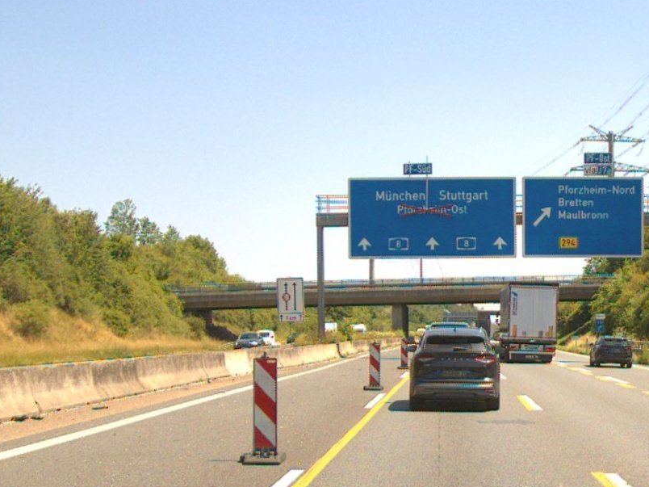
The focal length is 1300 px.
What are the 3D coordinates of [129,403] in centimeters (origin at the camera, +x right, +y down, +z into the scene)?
(-396, 313, 2730)

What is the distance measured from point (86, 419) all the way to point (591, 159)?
5342 cm

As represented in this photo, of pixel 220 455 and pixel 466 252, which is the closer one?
pixel 220 455

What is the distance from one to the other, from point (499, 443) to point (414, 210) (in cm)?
5472

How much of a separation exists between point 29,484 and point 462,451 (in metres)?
5.97

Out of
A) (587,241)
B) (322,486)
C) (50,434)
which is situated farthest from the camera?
(587,241)

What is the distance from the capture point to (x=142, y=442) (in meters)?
18.2

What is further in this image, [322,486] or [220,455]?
[220,455]

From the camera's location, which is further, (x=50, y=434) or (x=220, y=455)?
(x=50, y=434)

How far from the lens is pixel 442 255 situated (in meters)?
72.3

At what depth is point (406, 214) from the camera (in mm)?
72325

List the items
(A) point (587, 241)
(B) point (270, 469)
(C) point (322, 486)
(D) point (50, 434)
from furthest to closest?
(A) point (587, 241)
(D) point (50, 434)
(B) point (270, 469)
(C) point (322, 486)

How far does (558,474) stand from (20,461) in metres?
6.16

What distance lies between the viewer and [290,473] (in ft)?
46.3

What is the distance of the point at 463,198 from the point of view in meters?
72.3

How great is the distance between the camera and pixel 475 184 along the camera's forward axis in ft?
237

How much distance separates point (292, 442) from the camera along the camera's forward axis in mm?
18178

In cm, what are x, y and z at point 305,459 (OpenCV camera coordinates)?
(-23, 247, 1570)

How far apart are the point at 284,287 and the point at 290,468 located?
155ft

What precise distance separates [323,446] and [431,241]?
55.2 meters

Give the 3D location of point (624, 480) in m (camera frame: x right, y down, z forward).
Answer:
(3.13, 2.36, 13.34)

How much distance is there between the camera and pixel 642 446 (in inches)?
697

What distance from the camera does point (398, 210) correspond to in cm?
7262
